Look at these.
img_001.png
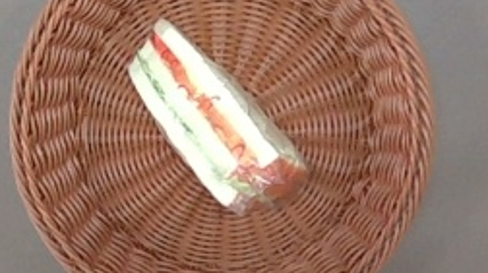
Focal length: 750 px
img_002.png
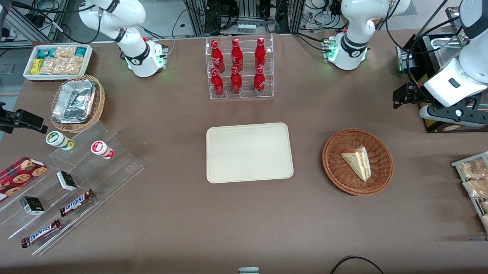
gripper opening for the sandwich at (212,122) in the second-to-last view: 6 centimeters
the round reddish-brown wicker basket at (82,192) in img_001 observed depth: 56 centimeters
